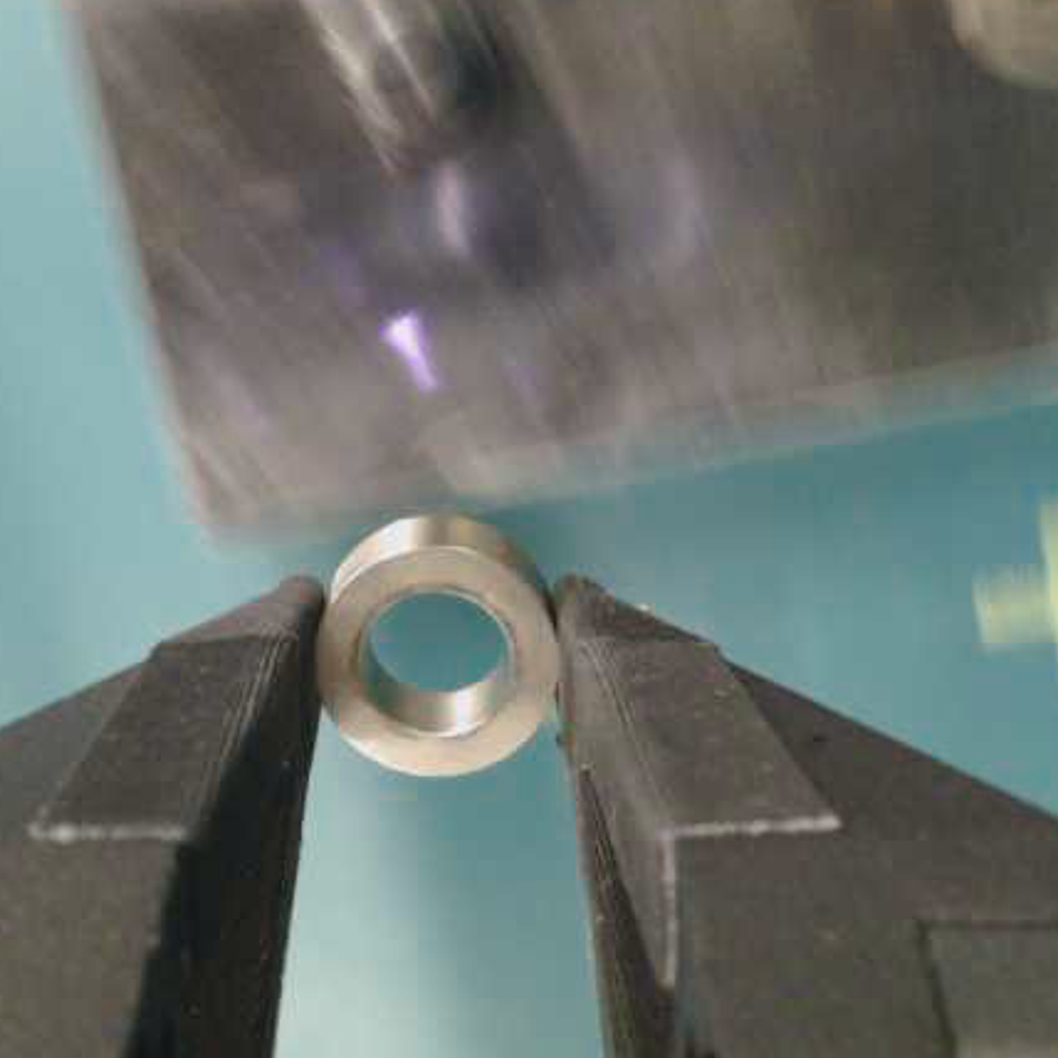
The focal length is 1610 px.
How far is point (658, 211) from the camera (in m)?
0.201
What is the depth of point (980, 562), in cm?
23.7
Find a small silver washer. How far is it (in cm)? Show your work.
Position in the image: (433, 735)
Endpoints: (437, 517), (437, 774)
Size in pixels = 774 - 517 = 257 px
Physical size ≈ 2.6 cm
Depth = focal length · physical size / size in pixels = 1610 · 2.6 / 257 = 16.3 cm
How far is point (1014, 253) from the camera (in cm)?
20.0
